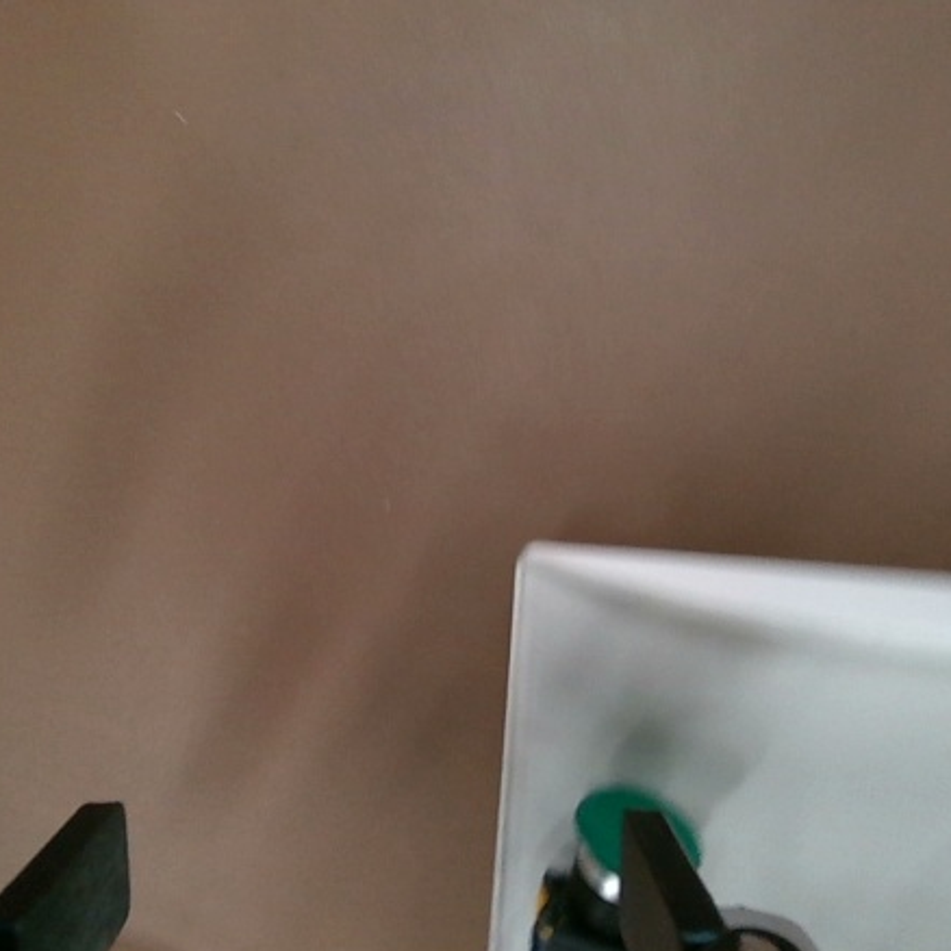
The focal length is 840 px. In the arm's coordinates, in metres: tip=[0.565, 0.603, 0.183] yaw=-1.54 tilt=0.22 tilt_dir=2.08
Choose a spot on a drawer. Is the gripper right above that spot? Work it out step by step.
Drawer: pixel (823, 717)
Spot straight below the gripper: (494, 575)
Error right in the picture ≈ 0.108 m
Error up in the picture ≈ -0.017 m
Picture right, in the arm's axes = (cos(yaw), sin(yaw)) = (cos(-1.54), sin(-1.54)) = (0.031, -1.000)
Picture up, in the arm's axes = (-sin(yaw), cos(yaw)) = (1.000, 0.031)
Move = error right * picture right + error up * picture up = 0.108 * (0.031, -1.000) + (-0.017) * (1.000, 0.031) = (-0.014, -0.109) m
Target = tip + move = (0.565, 0.603) + (-0.014, -0.109) = (0.551, 0.494) m
Distance to move = sqrt((-0.014)^2 + (-0.109)^2) = 0.110 m
Lined up (within 0.02 m)? 0.110 >= 0.02, so no
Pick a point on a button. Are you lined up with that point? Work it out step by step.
Button: pixel (604, 813)
Spot straight below the gripper: (494, 575)
Error right in the picture ≈ 0.045 m
Error up in the picture ≈ -0.046 m
Picture right, in the arm's axes = (cos(yaw), sin(yaw)) = (cos(-1.54), sin(-1.54)) = (0.031, -1.000)
Picture up, in the arm's axes = (-sin(yaw), cos(yaw)) = (1.000, 0.031)
Move = error right * picture right + error up * picture up = 0.045 * (0.031, -1.000) + (-0.046) * (1.000, 0.031) = (-0.045, -0.046) m
Target = tip + move = (0.565, 0.603) + (-0.045, -0.046) = (0.520, 0.557) m
Distance to move = sqrt((-0.045)^2 + (-0.046)^2) = 0.064 m
Lined up (within 0.02 m)? 0.064 >= 0.02, so no
